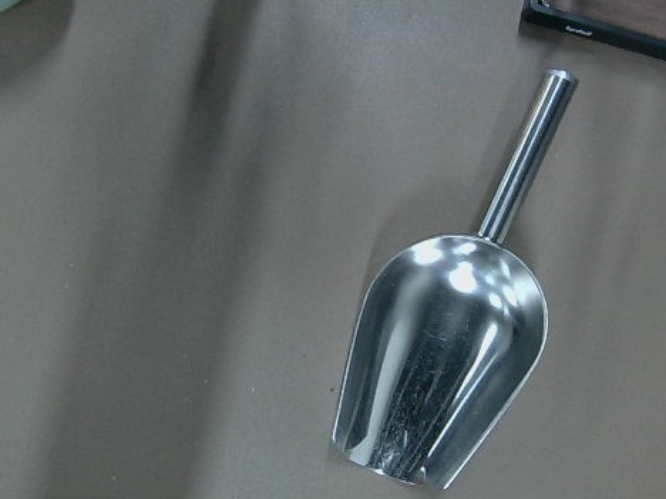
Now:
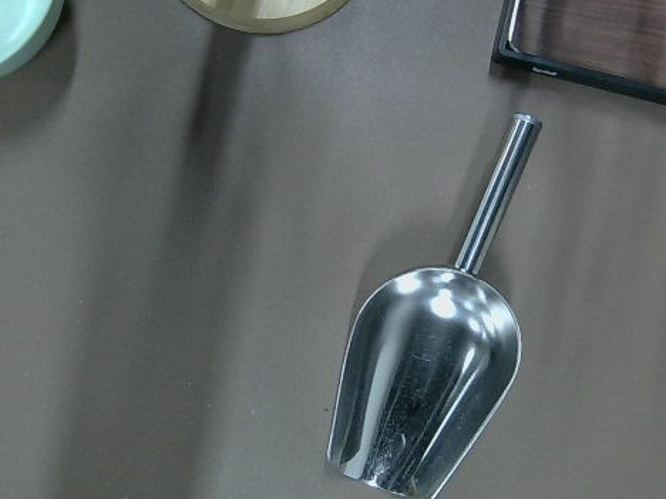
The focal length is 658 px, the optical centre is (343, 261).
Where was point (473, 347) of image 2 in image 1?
[493, 325]
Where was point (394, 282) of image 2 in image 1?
[411, 250]
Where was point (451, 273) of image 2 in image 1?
[473, 243]
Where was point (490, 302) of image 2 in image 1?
[514, 275]
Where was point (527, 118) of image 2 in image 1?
[562, 74]
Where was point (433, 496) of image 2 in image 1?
[445, 486]
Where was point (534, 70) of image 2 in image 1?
[567, 29]
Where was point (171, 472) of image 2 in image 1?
[163, 452]
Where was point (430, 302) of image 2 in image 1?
[448, 275]
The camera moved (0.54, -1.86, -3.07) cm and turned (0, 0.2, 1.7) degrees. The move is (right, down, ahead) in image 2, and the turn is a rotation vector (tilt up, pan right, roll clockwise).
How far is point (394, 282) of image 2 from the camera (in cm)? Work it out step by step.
Same point in image 1: (411, 250)
Lens distortion: small
Corrected for the turn = (411, 250) rotated by (0, -0.2, -1.7) degrees = (408, 248)
Parallax in y = 248 − 282 = -34 px
Pixels from centre = 248 − 261 = -13 px
Depth = (focal length × move down − pixels from centre × move ahead) ÷ parallax = (658 × (-1.86) − (-13) × (-3.07)) ÷ (-34) = (-1223.88 − 39.91) ÷ (-34) = -1263.79 ÷ (-34) = 37.2 cm
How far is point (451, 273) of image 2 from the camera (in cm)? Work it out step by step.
Same point in image 1: (473, 243)
Lens distortion: small
Corrected for the turn = (473, 243) rotated by (0, -0.2, -1.7) degrees = (470, 239)
Parallax in y = 239 − 273 = -34 px
Pixels from centre = 239 − 261 = -22 px
Depth = (focal length × move down − pixels from centre × move ahead) ÷ parallax = (658 × (-1.86) − (-22) × (-3.07)) ÷ (-34) = (-1223.88 − 67.54) ÷ (-34) = -1291.42 ÷ (-34) = 38.0 cm
